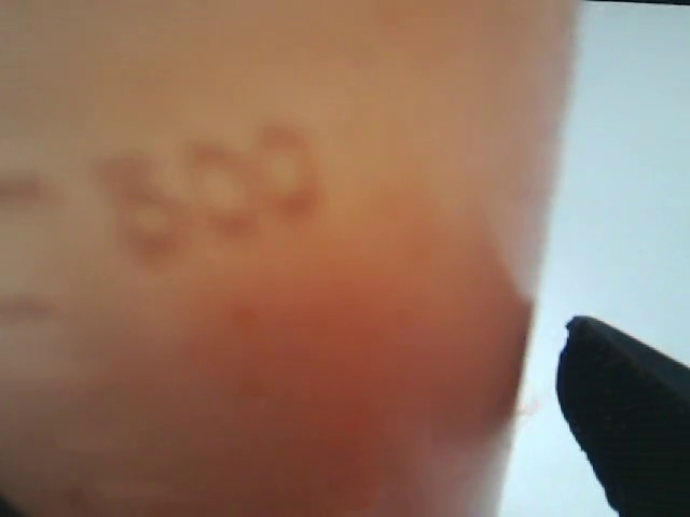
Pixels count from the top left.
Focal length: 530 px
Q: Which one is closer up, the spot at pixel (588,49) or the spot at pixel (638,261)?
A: spot at pixel (638,261)
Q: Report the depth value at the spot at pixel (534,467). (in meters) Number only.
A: 0.142
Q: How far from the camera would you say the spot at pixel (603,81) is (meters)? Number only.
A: 0.302
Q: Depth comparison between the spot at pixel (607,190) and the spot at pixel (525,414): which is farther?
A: spot at pixel (607,190)
